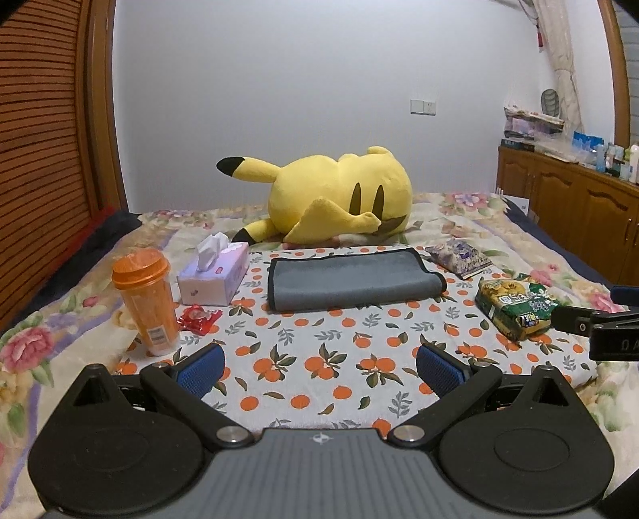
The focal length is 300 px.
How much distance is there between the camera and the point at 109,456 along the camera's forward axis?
40mm

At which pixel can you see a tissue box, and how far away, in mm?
[215, 276], 464 mm

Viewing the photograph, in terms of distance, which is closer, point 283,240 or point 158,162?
point 283,240

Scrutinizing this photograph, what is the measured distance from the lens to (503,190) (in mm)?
1739

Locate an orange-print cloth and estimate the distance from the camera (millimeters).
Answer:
(320, 360), 362 millimeters

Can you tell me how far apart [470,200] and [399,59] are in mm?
1085

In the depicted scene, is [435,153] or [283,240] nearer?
[283,240]

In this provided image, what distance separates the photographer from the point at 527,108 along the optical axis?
157.0 centimetres

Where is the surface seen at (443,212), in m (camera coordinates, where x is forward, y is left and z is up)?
(0.993, -0.440, 0.171)

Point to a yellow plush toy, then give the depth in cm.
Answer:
[340, 200], 73.9 cm

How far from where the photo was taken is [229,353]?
0.38 meters

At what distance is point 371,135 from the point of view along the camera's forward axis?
5.529 ft

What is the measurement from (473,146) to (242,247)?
179.8cm

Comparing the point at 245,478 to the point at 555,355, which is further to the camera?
the point at 555,355

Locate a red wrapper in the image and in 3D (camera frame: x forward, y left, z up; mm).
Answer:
(197, 318), at (423, 185, -88)

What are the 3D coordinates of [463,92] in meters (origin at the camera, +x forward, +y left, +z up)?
(1.562, -0.924, 1.103)

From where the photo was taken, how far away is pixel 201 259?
0.46 metres

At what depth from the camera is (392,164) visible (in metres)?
0.75

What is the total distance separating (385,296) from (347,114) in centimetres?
147.9

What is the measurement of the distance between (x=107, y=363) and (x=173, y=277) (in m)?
0.28

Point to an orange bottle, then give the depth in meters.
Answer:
(147, 296), 0.323 meters

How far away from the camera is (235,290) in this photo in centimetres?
52.5

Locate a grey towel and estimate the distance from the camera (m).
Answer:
[352, 280], 0.524 m
